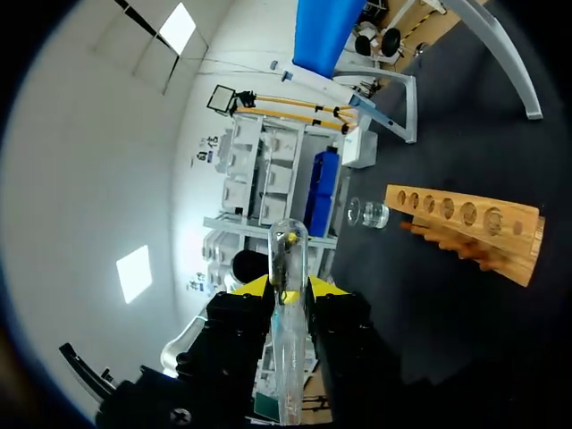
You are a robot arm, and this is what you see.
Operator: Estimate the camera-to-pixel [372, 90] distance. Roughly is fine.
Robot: 203 cm
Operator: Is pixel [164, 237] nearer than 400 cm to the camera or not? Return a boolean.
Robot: true
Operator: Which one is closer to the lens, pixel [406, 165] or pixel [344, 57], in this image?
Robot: pixel [406, 165]
